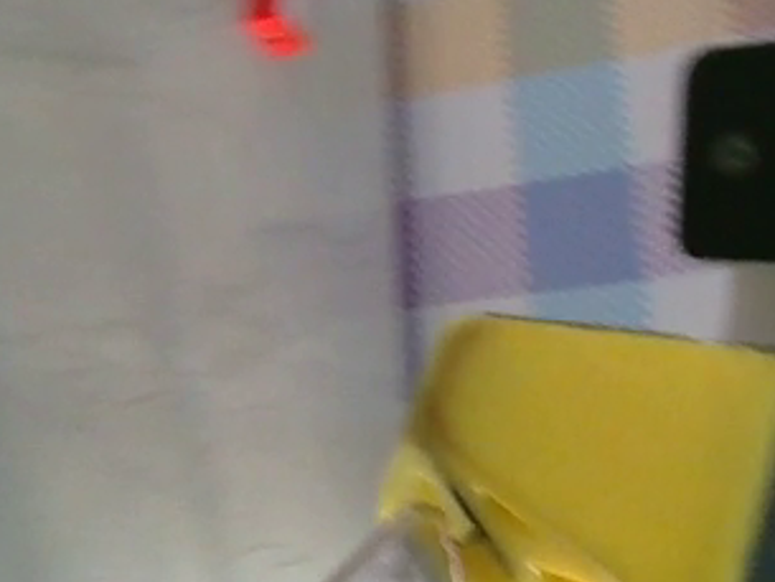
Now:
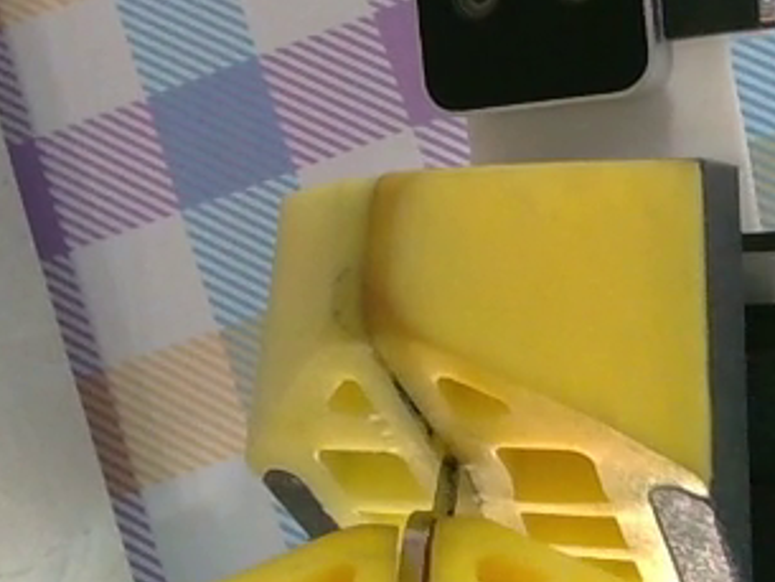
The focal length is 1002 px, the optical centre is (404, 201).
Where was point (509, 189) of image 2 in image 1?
moved
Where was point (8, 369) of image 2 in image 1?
[362, 395]
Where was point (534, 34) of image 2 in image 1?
moved
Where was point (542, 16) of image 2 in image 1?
moved
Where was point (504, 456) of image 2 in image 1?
moved
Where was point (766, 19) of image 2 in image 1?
moved
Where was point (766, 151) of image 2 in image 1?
out of view
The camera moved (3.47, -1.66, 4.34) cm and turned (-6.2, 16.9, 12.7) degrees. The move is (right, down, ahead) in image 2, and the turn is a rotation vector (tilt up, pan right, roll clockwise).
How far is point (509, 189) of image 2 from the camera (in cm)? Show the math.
Same point in image 1: it moved, so can't triangulate
Depth: about 8.9 cm
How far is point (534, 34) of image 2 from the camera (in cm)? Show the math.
Same point in image 1: it moved, so can't triangulate
Depth: about 17.5 cm
